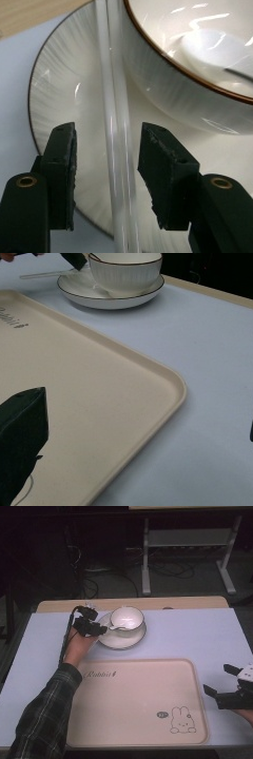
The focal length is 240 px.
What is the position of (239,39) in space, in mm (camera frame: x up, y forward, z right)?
(53, 159, 67)

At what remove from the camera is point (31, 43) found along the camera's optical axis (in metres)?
0.181

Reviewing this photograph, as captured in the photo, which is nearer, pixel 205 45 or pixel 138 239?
pixel 138 239

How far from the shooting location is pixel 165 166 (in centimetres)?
7.8

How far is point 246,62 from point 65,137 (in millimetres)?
122

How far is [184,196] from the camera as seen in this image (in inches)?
2.96

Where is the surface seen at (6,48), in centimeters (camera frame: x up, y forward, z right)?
(6.1, 17.6, -9.3)

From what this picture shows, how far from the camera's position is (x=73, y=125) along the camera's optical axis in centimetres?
9.4

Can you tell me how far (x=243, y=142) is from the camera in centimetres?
16.3

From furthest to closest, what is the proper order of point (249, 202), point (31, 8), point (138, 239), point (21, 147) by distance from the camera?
point (31, 8)
point (21, 147)
point (138, 239)
point (249, 202)

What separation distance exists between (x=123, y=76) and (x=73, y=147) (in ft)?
0.303

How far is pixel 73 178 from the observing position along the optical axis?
78 mm

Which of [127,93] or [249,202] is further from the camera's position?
[127,93]

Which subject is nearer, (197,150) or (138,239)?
(138,239)

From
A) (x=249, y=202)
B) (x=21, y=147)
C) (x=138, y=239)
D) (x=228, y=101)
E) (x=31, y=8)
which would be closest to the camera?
(x=249, y=202)

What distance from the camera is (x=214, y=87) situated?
9.2cm

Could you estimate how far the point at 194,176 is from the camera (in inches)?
2.93

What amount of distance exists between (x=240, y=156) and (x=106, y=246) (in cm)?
9.6

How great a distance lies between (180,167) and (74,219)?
87mm

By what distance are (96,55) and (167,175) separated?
11.8 centimetres

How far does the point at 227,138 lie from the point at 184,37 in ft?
0.224

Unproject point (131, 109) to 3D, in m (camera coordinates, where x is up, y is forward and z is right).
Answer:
(0.011, 0.160, 0.003)

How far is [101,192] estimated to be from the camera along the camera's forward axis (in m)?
0.120
